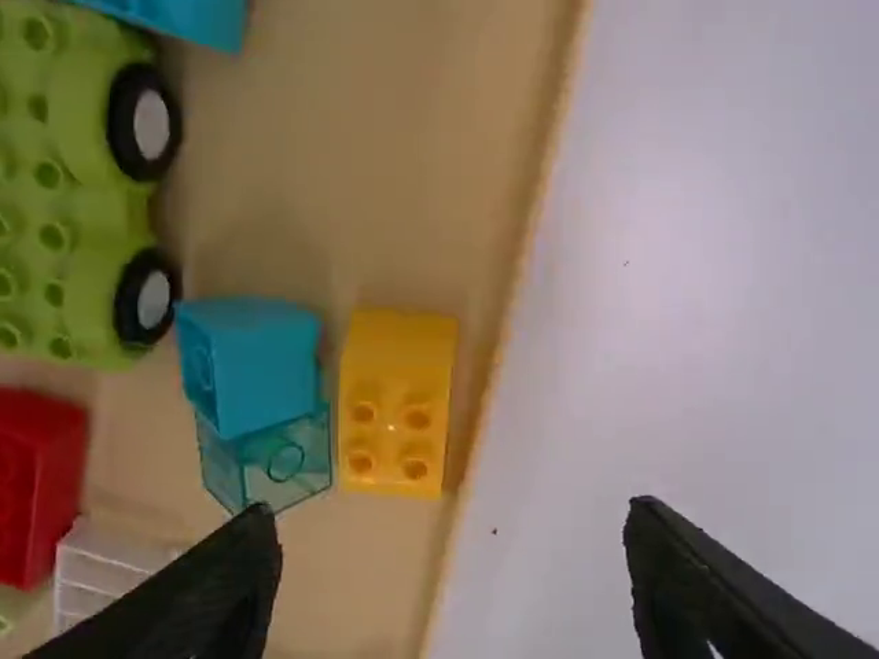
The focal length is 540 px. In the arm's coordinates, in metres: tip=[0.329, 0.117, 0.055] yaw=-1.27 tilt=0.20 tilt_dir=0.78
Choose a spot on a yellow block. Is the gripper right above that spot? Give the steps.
Yellow block: pixel (398, 398)
Going straight down, the gripper lands at: (476, 372)
Offset right in the image ≈ -0.021 m
Offset up in the image ≈ -0.002 m
Image right, in the arm's axes = (cos(yaw), sin(yaw)) = (cos(-1.27), sin(-1.27)) = (0.296, -0.955)
Image up, in the arm's axes = (-sin(yaw), cos(yaw)) = (0.955, 0.296)
Move = offset right · image right + offset up · image up = -0.021 · (0.296, -0.955) + (-0.002) · (0.955, 0.296) = (-0.008, 0.019) m
Goal = tip + move = (0.329, 0.117) + (-0.008, 0.019) = (0.321, 0.136) m
Length of the move = √((-0.008)² + 0.019²) = 0.021 m
Lined up (within 0.02 m)? 0.021 ≥ 0.02, so no
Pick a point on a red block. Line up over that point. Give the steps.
Red block: pixel (35, 481)
Going straight down, the gripper lands at: (476, 372)
Offset right in the image ≈ -0.144 m
Offset up in the image ≈ -0.034 m
Image right, in the arm's axes = (cos(yaw), sin(yaw)) = (cos(-1.27), sin(-1.27)) = (0.296, -0.955)
Image up, in the arm's axes = (-sin(yaw), cos(yaw)) = (0.955, 0.296)
Move = offset right · image right + offset up · image up = -0.144 · (0.296, -0.955) + (-0.034) · (0.955, 0.296) = (-0.075, 0.127) m
Goal = tip + move = (0.329, 0.117) + (-0.075, 0.127) = (0.254, 0.244) m
Length of the move = √((-0.075)² + 0.127²) = 0.147 m
Lined up to begin with (within 0.02 m)? 0.147 ≥ 0.02, so no
